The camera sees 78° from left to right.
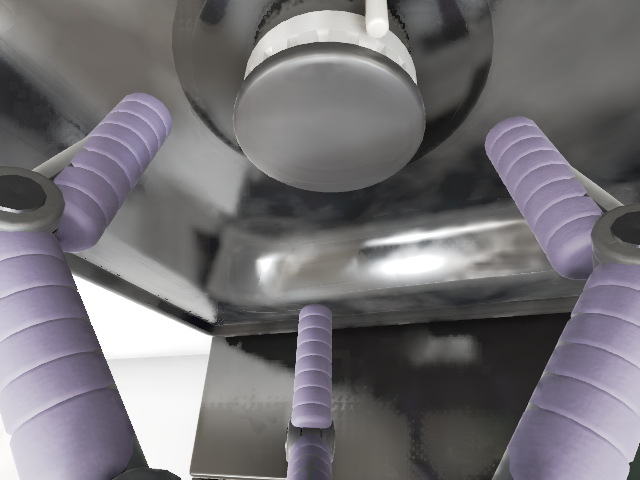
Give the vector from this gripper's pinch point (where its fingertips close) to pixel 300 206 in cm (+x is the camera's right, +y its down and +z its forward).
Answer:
(-1.1, -0.5, 6.7)

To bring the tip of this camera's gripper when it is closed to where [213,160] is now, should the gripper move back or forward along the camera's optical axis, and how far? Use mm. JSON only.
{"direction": "forward", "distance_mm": 39}

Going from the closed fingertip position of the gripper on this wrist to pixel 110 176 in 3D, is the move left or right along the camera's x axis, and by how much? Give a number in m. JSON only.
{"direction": "left", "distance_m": 0.044}

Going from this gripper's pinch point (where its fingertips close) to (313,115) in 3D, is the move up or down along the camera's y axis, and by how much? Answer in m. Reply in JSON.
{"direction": "up", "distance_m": 0.024}

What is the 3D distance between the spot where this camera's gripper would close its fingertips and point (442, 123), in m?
0.054

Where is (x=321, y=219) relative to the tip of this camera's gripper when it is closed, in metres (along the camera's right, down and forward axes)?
(-0.001, 0.000, 0.077)

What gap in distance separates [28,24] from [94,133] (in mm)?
63

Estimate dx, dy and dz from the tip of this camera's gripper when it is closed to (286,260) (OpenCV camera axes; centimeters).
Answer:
(-2.1, 2.3, 10.4)

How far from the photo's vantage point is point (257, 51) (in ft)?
0.370

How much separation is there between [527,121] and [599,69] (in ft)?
0.149

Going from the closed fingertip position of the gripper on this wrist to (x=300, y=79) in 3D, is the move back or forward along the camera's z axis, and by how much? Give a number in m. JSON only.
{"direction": "back", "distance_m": 0.029}

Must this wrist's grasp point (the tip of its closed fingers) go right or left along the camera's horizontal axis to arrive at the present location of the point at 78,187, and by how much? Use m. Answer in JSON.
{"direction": "left", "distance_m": 0.047}

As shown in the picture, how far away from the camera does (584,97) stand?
0.132 metres

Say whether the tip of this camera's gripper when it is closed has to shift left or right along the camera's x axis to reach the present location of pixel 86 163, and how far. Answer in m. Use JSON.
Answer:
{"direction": "left", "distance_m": 0.048}

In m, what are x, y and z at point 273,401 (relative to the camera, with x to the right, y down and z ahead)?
(-0.031, 0.109, 0.265)

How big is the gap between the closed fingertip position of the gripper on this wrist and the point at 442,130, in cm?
5.5

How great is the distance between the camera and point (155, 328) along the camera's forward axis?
325 millimetres

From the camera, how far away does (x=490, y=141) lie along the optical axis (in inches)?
4.17

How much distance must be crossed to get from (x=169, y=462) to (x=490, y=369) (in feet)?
0.991

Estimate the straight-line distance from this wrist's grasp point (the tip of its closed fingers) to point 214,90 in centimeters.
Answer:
5.4
